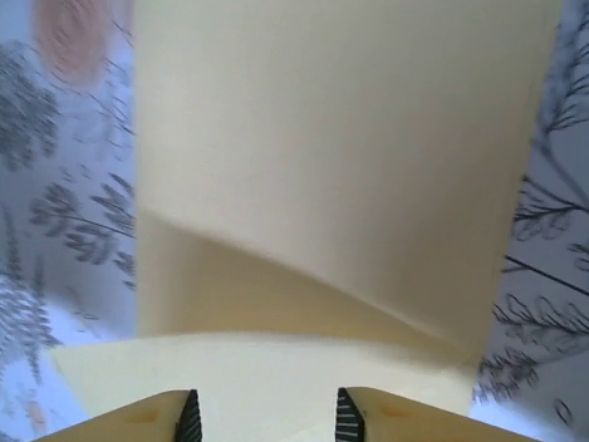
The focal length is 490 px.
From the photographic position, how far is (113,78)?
5.56 inches

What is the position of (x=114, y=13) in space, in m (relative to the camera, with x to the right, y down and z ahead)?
(-0.051, -0.059, 0.136)

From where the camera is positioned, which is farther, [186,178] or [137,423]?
[186,178]

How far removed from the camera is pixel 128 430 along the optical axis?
0.234 feet

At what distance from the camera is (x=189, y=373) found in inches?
5.86

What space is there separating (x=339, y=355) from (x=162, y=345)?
0.208 feet

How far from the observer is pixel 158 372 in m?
0.157

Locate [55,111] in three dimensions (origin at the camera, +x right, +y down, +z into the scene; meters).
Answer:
(-0.080, -0.037, 0.159)

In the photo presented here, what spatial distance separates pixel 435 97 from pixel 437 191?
0.060 feet

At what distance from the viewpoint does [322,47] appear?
10.6cm

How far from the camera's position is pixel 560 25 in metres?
0.083

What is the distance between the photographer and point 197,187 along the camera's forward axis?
13.2 cm

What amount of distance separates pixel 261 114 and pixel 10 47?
110 mm

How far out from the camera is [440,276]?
0.334ft

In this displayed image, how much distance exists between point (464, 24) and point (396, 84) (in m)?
0.016

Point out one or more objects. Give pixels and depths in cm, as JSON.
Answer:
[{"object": "paper", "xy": [361, 112], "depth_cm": 10.4}]

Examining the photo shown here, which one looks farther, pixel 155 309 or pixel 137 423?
pixel 155 309

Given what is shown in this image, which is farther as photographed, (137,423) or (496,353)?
(496,353)
